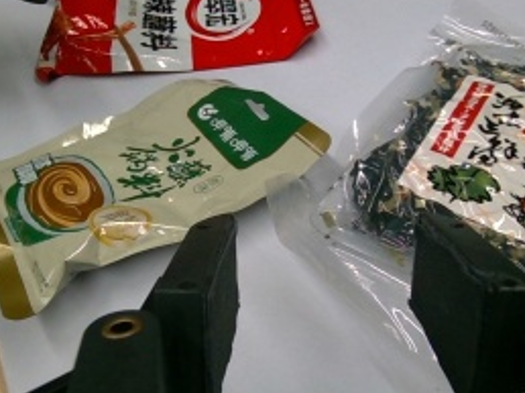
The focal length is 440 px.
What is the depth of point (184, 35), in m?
0.351
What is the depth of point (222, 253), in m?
0.087
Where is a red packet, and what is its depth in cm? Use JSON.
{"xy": [173, 21], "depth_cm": 36.3}
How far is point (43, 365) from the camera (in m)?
0.194
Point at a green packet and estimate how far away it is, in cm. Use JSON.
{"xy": [100, 196], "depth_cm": 23.3}
